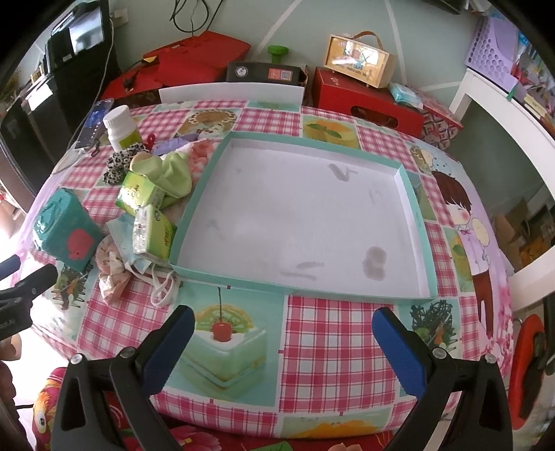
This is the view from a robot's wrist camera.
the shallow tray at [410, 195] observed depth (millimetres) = 277
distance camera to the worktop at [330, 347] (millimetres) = 188
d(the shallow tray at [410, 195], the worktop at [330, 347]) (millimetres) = 248
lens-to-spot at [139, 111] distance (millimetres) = 386
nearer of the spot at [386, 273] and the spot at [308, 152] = spot at [386, 273]
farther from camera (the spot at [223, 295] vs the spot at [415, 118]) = spot at [415, 118]
